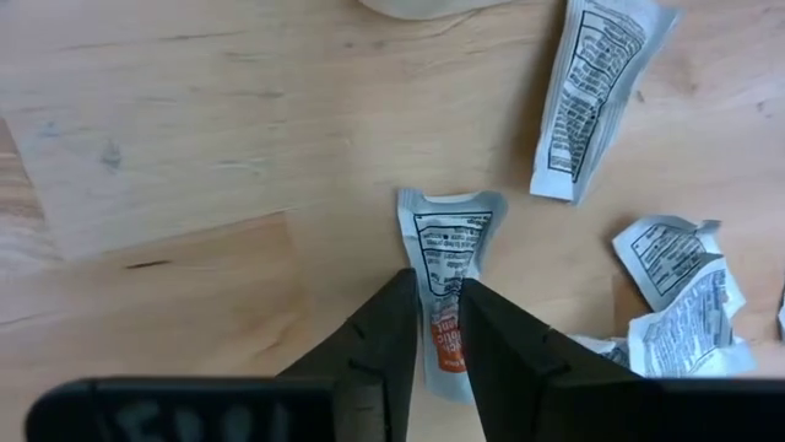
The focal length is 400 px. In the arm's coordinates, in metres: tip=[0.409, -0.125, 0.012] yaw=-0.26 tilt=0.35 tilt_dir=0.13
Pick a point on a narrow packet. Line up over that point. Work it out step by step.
Narrow packet: pixel (448, 240)
Going straight down, the gripper lands at: (432, 294)
Gap right in the image ≈ 0.004 m
Gap up in the image ≈ 0.016 m
Image right, in the arm's axes = (cos(yaw), sin(yaw)) = (cos(-0.26), sin(-0.26)) = (0.966, -0.257)
Image up, in the arm's axes = (-sin(yaw), cos(yaw)) = (0.257, 0.966)
Move = gap right · image right + gap up · image up = 0.004 · (0.966, -0.257) + 0.016 · (0.257, 0.966) = (0.008, 0.014) m
Goal = tip + move = (0.409, -0.125) + (0.008, 0.014) = (0.417, -0.111) m
Distance to move = √(0.008² + 0.014²) = 0.016 m
Already lined up (within 0.02 m)? 0.016 < 0.02, so yes
